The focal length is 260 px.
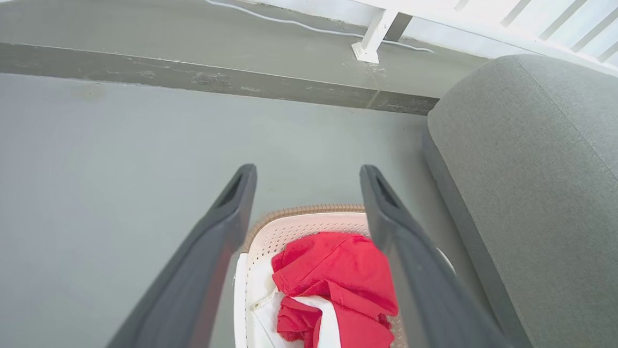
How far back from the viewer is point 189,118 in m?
0.56

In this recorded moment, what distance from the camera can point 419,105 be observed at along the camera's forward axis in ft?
2.56

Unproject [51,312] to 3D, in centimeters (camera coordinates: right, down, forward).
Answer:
(-34.9, 19.1, 33.4)

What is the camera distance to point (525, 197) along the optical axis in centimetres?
42.4

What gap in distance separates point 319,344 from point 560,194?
0.40 m

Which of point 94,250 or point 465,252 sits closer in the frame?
point 94,250

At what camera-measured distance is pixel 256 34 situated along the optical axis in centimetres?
66.3

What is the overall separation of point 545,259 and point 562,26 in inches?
32.89

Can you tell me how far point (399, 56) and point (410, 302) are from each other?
0.91 m

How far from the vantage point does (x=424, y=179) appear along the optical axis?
678mm

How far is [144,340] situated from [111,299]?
1.406 ft

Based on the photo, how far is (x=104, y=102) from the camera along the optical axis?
1.676ft

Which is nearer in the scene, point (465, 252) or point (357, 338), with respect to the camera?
point (357, 338)

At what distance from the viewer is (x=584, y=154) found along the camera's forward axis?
0.37 metres

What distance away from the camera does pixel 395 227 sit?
7.9 cm

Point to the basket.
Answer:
[304,210]

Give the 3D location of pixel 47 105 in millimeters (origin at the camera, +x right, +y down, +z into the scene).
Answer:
(-514, -133, 468)

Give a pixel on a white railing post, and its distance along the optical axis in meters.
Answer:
(369, 51), 0.744 meters
